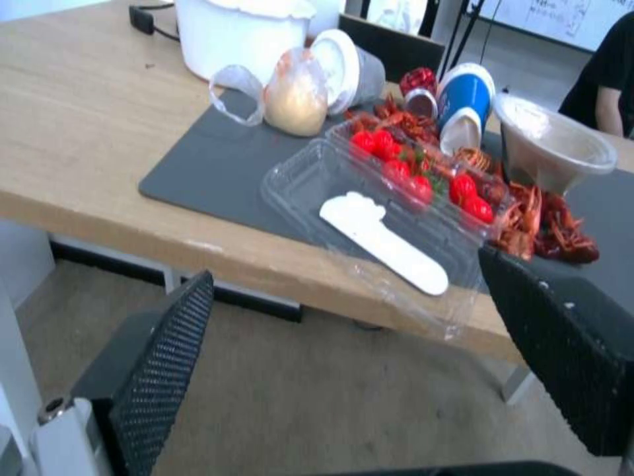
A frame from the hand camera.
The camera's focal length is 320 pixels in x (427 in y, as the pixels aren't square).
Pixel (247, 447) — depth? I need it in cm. 86.3 cm
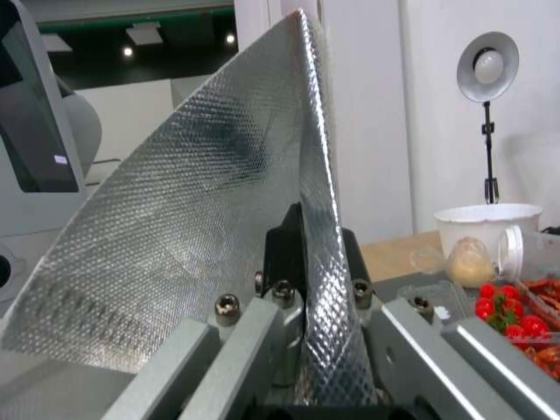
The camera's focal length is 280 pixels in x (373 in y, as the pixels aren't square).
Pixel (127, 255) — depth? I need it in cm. 15.2 cm
